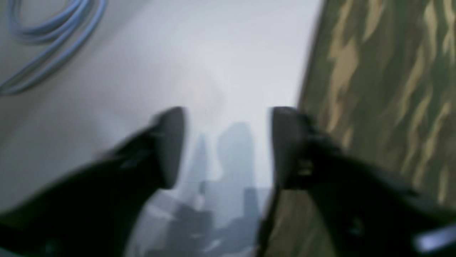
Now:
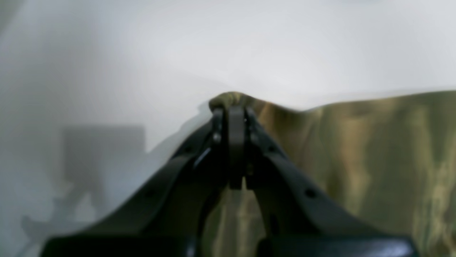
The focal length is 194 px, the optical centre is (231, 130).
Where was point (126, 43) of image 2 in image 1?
[227, 30]
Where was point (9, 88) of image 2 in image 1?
[136, 62]
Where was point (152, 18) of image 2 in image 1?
[248, 12]
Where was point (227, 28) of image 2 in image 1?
[306, 19]
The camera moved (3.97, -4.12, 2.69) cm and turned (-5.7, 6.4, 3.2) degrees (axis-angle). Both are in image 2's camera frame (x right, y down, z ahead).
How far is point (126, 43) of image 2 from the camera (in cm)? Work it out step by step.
In image 1: (227, 30)
Lens distortion: small
Without the rotation = (227, 30) rotated by (5.7, -6.4, -3.2) degrees = (198, 4)
Disparity in x = 198 - 126 = 72 px
Pixels from centre = 198 - 231 = -33 px
Depth = (focal length · move right - pixels from centre · move ahead) / disparity = (194 · 3.97 - (-33) · 2.69) / 72 = (770.18 - (-88.77)) / 72 = 858.95 / 72 = 11.9 cm
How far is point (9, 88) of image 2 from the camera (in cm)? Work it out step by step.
In image 1: (136, 62)
Lens distortion: too large to triangulate
Depth by eye ≈ 11.9 cm
